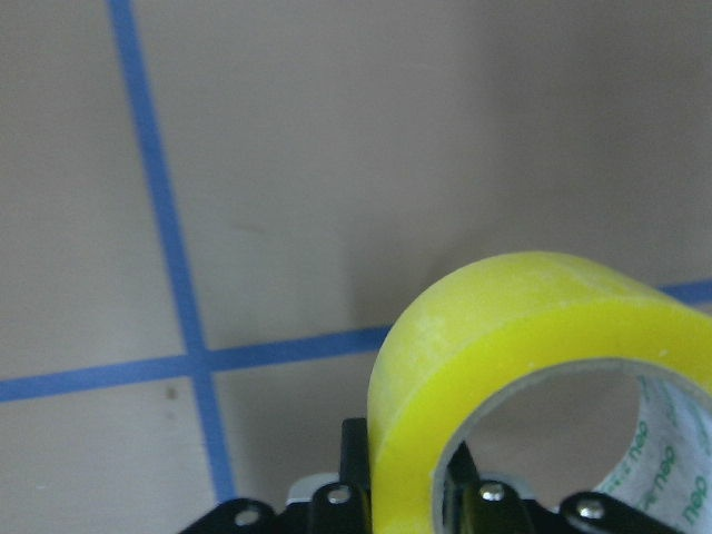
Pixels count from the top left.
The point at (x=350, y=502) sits 110 mm from the camera.
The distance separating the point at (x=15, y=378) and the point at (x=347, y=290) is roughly 152 mm.
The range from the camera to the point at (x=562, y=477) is 230 mm.
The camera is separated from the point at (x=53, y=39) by 208 mm.
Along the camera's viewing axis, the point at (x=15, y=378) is 226 mm out.
